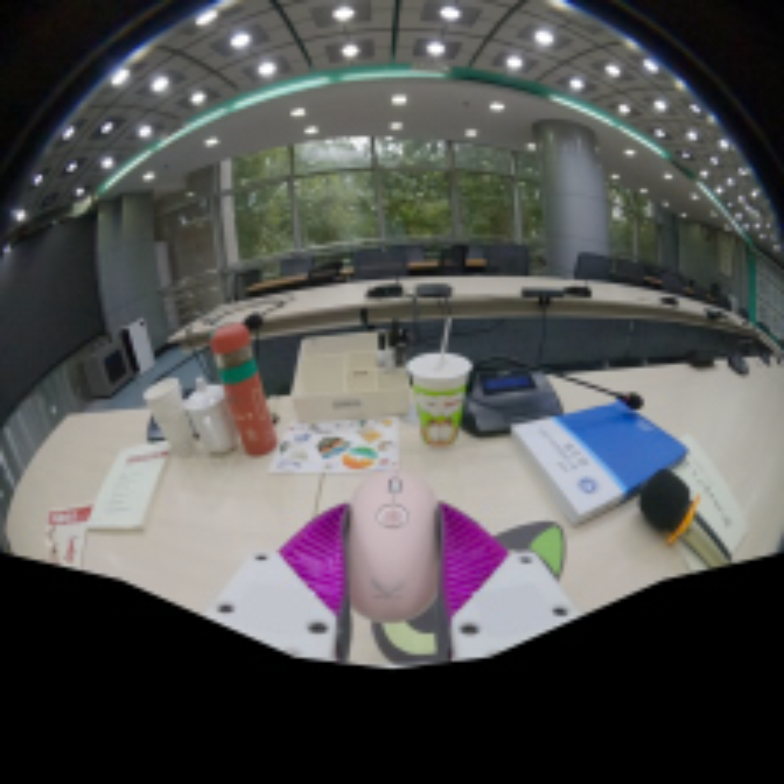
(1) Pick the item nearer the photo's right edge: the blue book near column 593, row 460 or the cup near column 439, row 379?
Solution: the blue book
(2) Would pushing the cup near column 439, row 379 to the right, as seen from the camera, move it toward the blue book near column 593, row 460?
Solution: yes
